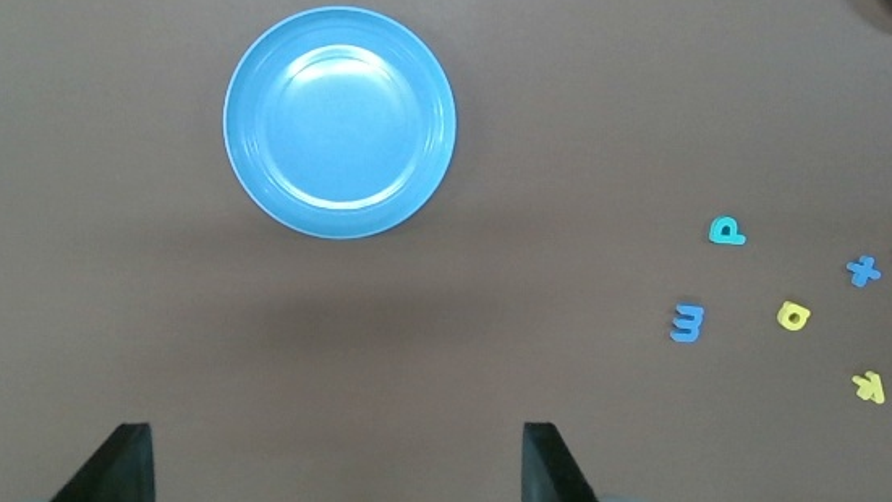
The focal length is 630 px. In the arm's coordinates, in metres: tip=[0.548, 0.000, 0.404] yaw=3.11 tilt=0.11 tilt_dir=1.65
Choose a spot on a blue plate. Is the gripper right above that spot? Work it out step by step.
Blue plate: pixel (339, 122)
Spot straight below the gripper: (361, 179)
Error right in the picture ≈ -0.019 m
Error up in the picture ≈ 0.050 m
Picture right, in the arm's axes = (cos(yaw), sin(yaw)) = (cos(3.11), sin(3.11)) = (-1.000, 0.032)
Picture up, in the arm's axes = (-sin(yaw), cos(yaw)) = (-0.032, -1.000)
Move = error right * picture right + error up * picture up = -0.019 * (-1.000, 0.032) + 0.050 * (-0.032, -1.000) = (0.017, -0.051) m
Target = tip + move = (0.548, 0.000) + (0.017, -0.051) = (0.565, -0.051) m
Distance to move = sqrt(0.017^2 + (-0.051)^2) = 0.054 m
Lined up (within 0.02 m)? 0.054 >= 0.02, so no
